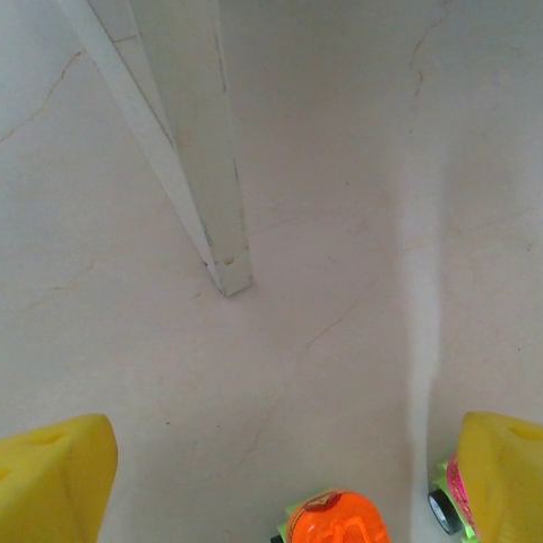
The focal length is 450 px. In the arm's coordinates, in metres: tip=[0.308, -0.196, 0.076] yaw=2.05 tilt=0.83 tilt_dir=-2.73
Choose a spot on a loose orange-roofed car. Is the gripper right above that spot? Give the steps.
Loose orange-roofed car: pixel (332, 520)
Where the gripper would land: (273, 441)
Error right in the picture ≈ 0.014 m
Error up in the picture ≈ -0.019 m
Picture right, in the arm's axes = (cos(yaw), sin(yaw)) = (cos(2.05), sin(2.05)) = (-0.461, 0.887)
Picture up, in the arm's axes = (-sin(yaw), cos(yaw)) = (-0.887, -0.461)
Move = error right · picture right + error up · picture up = 0.014 · (-0.461, 0.887) + (-0.019) · (-0.887, -0.461) = (0.010, 0.021) m
New position = tip + move = (0.308, -0.196) + (0.010, 0.021) = (0.318, -0.175) m
Length of the move = √(0.010² + 0.021²) = 0.023 m
Lined up (within 0.02 m)? 0.023 ≥ 0.02, so no
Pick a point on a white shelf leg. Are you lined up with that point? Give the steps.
White shelf leg: pixel (216, 215)
Where the gripper would land: (273, 441)
Error right in the picture ≈ -0.017 m
Error up in the picture ≈ 0.050 m
Picture right, in the arm's axes = (cos(yaw), sin(yaw)) = (cos(2.05), sin(2.05)) = (-0.461, 0.887)
Picture up, in the arm's axes = (-sin(yaw), cos(yaw)) = (-0.887, -0.461)
Move = error right · picture right + error up · picture up = -0.017 · (-0.461, 0.887) + 0.050 · (-0.887, -0.461) = (-0.037, -0.038) m
New position = tip + move = (0.308, -0.196) + (-0.037, -0.038) = (0.271, -0.234) m
Length of the move = √((-0.037)² + (-0.038)²) = 0.053 m
Lined up (within 0.02 m)? 0.053 ≥ 0.02, so no
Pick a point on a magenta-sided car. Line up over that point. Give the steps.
Magenta-sided car: pixel (444, 507)
Where the gripper would land: (273, 441)
Error right in the picture ≈ 0.052 m
Error up in the picture ≈ -0.019 m
Picture right, in the arm's axes = (cos(yaw), sin(yaw)) = (cos(2.05), sin(2.05)) = (-0.461, 0.887)
Picture up, in the arm's axes = (-sin(yaw), cos(yaw)) = (-0.887, -0.461)
Move = error right · picture right + error up · picture up = 0.052 · (-0.461, 0.887) + (-0.019) · (-0.887, -0.461) = (-0.007, 0.055) m
New position = tip + move = (0.308, -0.196) + (-0.007, 0.055) = (0.301, -0.141) m
Length of the move = √((-0.007)² + 0.055²) = 0.055 m
Lined up before moving (within 0.02 m)? 0.055 ≥ 0.02, so no
